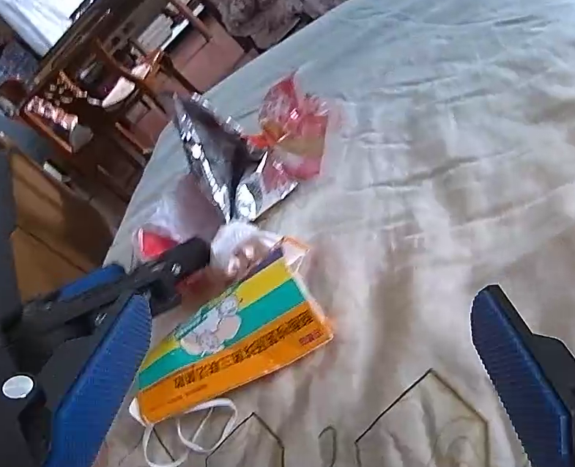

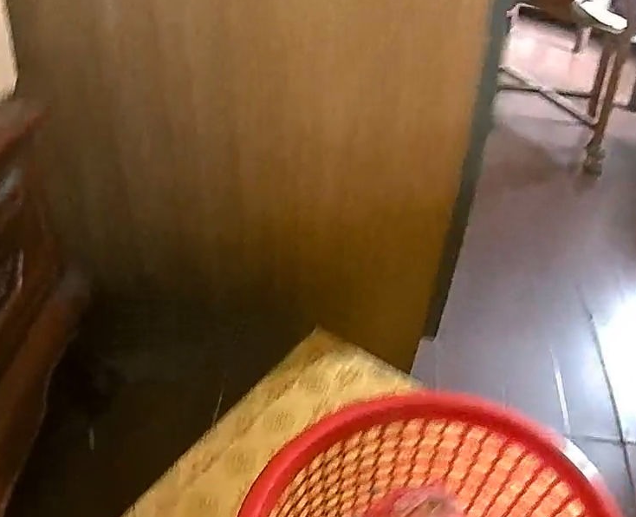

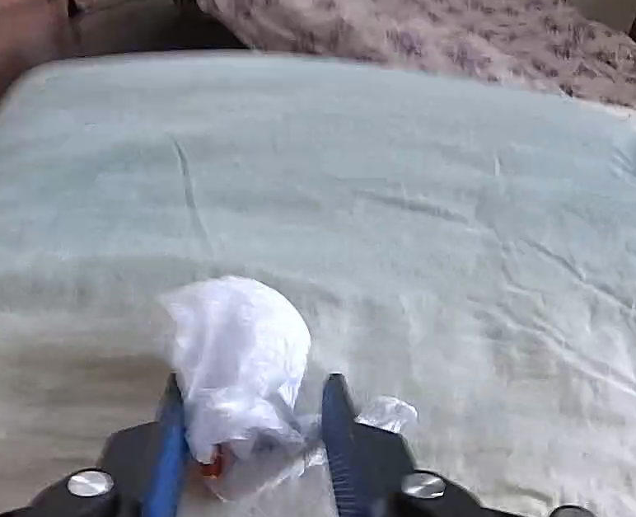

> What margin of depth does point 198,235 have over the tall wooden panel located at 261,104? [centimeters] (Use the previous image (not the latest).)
Estimated 9.7 centimetres.
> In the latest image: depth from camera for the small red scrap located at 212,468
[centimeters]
Looks like 11.0 centimetres.
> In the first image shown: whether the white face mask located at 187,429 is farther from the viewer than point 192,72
No
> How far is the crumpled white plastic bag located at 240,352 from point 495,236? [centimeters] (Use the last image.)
About 11.9 centimetres, straight-line.
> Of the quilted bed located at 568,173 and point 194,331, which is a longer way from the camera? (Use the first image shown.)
Point 194,331 lies farther out.
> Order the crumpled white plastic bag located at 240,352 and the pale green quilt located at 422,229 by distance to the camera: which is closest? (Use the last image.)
It's the crumpled white plastic bag.
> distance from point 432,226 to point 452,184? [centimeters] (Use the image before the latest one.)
Around 5.4 centimetres.
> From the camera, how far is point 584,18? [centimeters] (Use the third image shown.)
The depth is 93.7 centimetres.
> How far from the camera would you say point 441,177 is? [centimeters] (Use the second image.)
Around 51.5 centimetres.
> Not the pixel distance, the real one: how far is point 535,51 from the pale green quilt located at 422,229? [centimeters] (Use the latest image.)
roughly 85.8 centimetres
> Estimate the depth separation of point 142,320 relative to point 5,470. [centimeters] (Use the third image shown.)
It's 3.7 centimetres deeper.
